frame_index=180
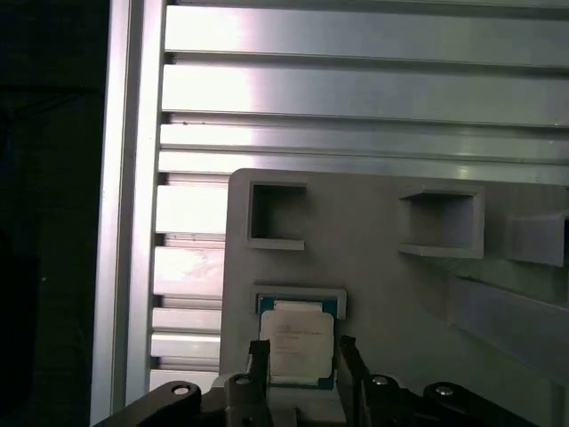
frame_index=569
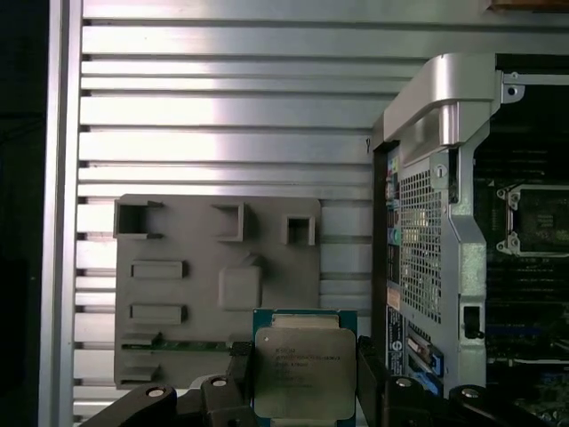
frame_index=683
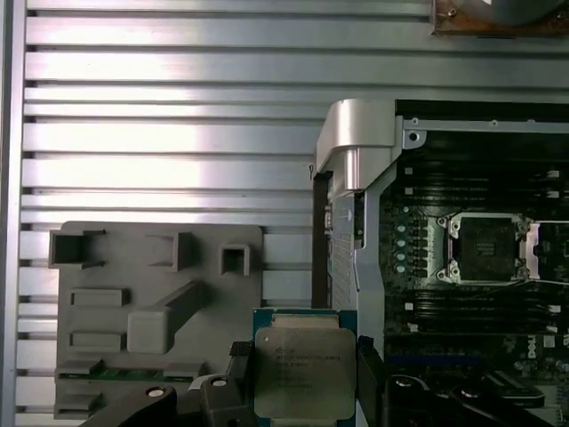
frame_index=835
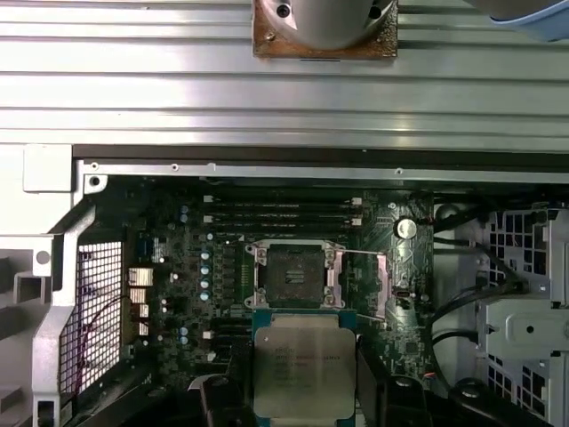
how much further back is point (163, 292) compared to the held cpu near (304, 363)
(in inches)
8.3
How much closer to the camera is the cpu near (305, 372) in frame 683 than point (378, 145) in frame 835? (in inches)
9.4
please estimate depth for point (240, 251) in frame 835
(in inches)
14.3
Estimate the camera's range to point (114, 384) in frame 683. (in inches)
14.7
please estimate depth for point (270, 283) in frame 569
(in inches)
15.0
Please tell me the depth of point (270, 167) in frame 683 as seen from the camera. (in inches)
15.3
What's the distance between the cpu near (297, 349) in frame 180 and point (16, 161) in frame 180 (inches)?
48.0
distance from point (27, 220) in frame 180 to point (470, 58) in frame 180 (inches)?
48.7
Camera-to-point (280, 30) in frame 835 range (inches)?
14.7
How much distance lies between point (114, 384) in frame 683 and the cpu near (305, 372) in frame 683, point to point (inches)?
12.4
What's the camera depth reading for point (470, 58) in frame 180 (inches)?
9.1
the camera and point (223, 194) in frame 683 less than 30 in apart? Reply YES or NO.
YES
